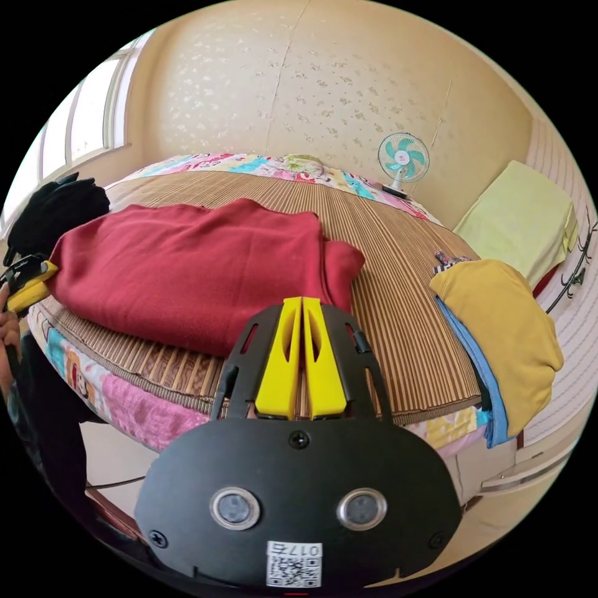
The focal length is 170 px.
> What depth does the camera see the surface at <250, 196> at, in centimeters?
41.8 centimeters.
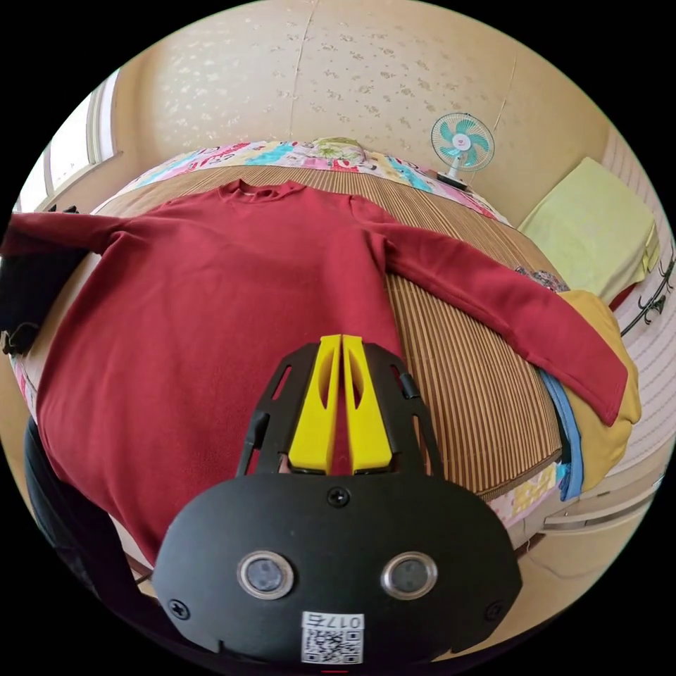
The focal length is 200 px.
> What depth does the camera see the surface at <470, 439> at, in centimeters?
13.8 centimeters.
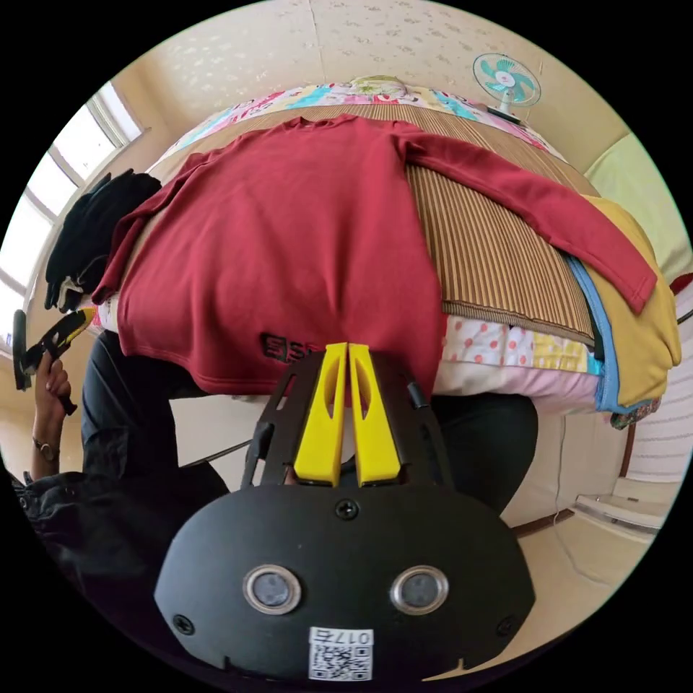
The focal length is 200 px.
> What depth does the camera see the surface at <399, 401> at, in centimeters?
8.2 centimeters.
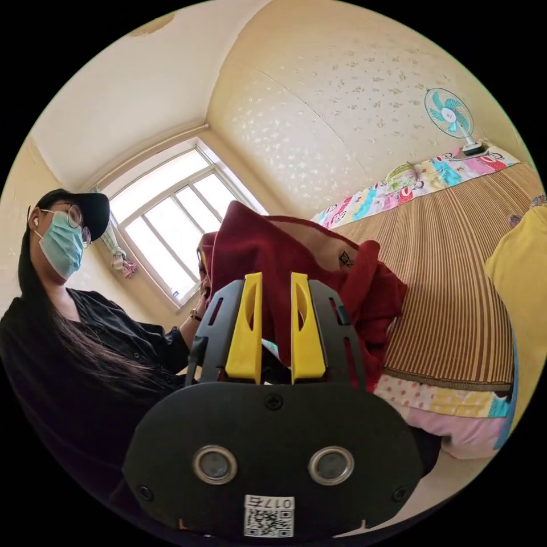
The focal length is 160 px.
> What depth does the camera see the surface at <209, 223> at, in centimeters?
196.4 centimeters.
